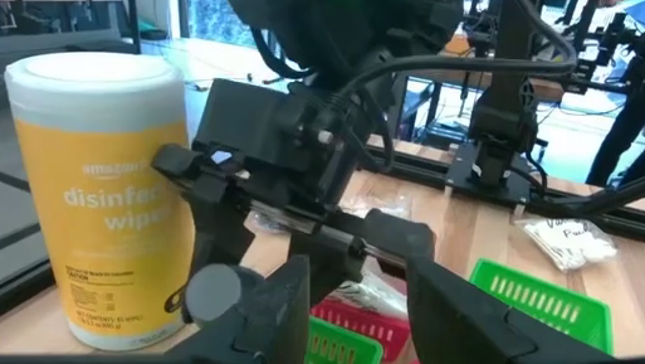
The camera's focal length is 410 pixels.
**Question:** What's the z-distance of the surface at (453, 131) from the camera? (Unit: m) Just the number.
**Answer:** 2.755

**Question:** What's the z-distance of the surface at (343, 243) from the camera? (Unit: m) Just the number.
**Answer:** 0.203

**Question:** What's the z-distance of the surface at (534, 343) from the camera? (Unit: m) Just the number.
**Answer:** 0.060

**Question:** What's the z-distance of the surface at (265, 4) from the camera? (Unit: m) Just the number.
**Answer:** 0.195

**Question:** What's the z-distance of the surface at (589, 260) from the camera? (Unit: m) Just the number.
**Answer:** 0.477

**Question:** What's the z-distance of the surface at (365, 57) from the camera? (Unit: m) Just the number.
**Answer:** 0.241

